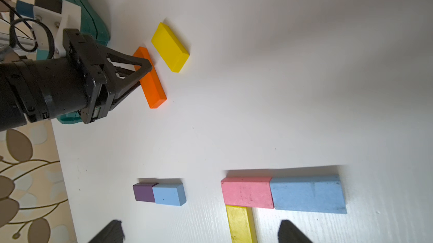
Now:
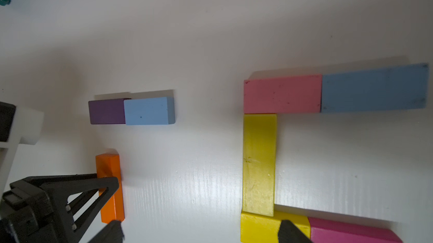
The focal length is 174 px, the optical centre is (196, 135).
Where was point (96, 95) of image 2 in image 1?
[137, 178]
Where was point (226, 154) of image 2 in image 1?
[222, 228]
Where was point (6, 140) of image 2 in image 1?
moved
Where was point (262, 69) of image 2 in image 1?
[235, 169]
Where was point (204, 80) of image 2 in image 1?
[199, 173]
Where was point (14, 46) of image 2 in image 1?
[90, 145]
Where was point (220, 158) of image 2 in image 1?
[219, 231]
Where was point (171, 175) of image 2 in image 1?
[190, 239]
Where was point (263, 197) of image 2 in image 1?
out of view
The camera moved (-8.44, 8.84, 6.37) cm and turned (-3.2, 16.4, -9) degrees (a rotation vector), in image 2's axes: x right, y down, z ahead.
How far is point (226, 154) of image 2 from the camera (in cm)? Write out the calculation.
Same point in image 1: (222, 228)
Lens distortion: small, but non-square pixels can throw off triangulation
Depth ≈ 18.4 cm
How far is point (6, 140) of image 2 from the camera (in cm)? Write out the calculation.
Same point in image 1: it moved, so can't triangulate
Depth ≈ 14.8 cm
